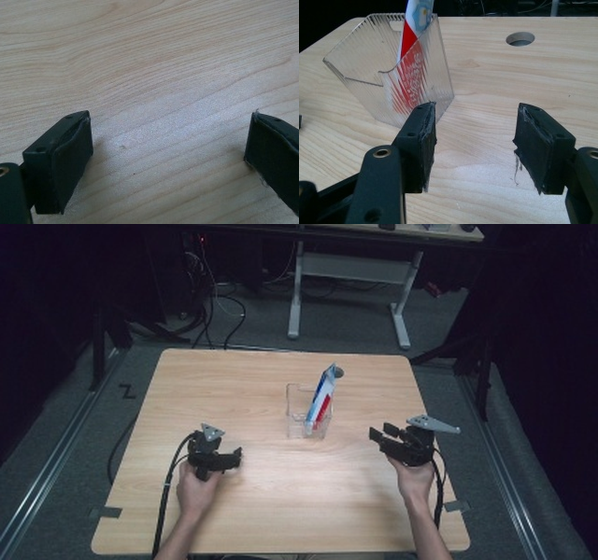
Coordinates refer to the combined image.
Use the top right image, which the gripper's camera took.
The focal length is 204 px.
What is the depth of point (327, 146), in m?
0.282
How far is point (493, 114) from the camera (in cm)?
25.8
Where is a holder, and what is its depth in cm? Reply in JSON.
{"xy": [368, 65], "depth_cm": 27.4}
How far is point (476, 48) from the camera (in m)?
0.367
